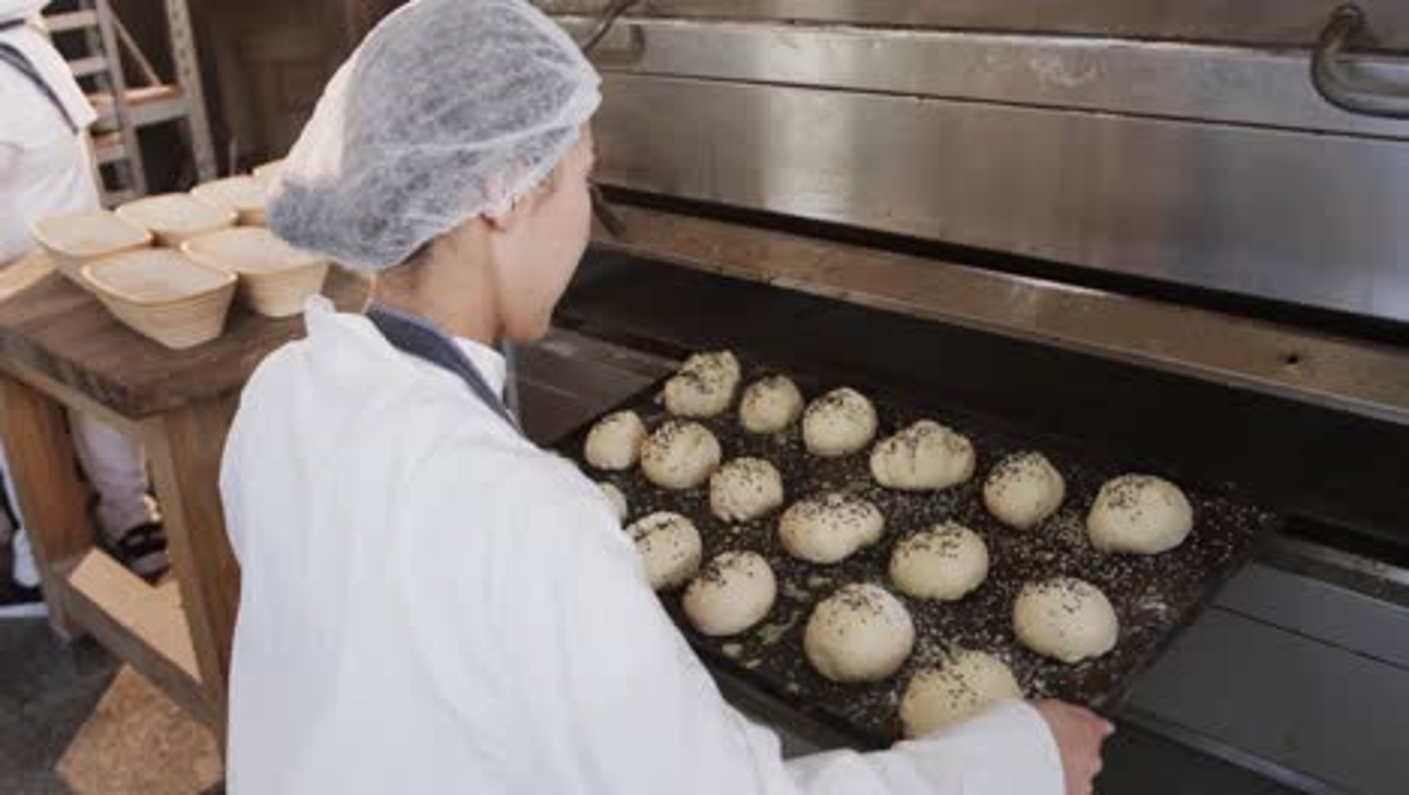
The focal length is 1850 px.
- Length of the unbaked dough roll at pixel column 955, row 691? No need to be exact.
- 0.1 metres
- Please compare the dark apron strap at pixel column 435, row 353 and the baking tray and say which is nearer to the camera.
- the dark apron strap
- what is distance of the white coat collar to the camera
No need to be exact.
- 1.5 metres
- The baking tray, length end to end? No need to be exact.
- 0.7 metres
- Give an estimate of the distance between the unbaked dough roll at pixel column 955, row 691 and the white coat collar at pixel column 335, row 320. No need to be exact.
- 0.7 metres
